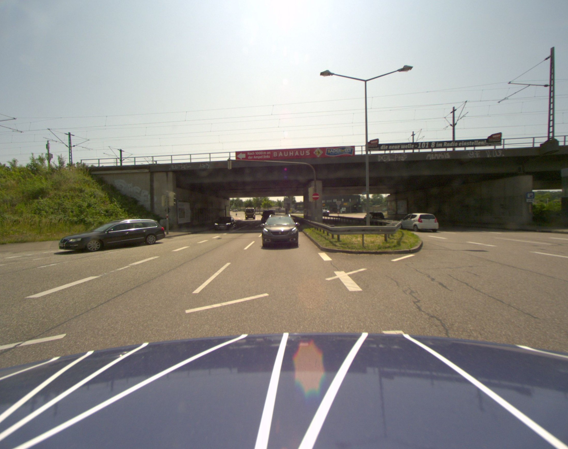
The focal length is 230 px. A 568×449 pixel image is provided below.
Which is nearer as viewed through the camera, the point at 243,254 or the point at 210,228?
the point at 243,254

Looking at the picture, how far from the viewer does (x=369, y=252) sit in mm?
8426

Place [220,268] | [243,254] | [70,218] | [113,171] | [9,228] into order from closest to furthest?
[220,268] → [243,254] → [9,228] → [70,218] → [113,171]

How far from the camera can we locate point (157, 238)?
1436 cm

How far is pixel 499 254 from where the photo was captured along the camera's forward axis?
29.6ft

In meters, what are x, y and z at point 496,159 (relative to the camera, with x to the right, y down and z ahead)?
(21.06, -6.44, 22.76)

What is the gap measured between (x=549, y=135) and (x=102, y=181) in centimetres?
4392

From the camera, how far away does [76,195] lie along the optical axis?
845 inches

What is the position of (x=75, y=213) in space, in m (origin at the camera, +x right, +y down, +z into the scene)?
(-17.11, -0.94, 19.31)

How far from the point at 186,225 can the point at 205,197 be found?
862 centimetres

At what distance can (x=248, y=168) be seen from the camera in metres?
25.9

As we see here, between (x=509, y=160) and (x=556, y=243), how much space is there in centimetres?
1556

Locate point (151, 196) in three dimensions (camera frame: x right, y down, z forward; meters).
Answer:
(-14.41, -3.07, 25.48)

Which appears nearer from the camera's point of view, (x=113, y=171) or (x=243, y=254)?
(x=243, y=254)

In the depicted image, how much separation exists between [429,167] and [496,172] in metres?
6.34

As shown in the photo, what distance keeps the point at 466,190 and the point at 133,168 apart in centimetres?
3880

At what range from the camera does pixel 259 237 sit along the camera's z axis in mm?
17076

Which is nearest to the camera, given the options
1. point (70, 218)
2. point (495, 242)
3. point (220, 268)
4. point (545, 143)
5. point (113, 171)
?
point (220, 268)

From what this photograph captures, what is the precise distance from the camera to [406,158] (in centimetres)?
2191

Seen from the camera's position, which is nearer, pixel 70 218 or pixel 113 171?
pixel 70 218

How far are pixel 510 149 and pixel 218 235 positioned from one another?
28.1m

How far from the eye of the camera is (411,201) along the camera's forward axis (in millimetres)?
39255

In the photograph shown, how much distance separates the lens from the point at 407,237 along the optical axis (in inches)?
481
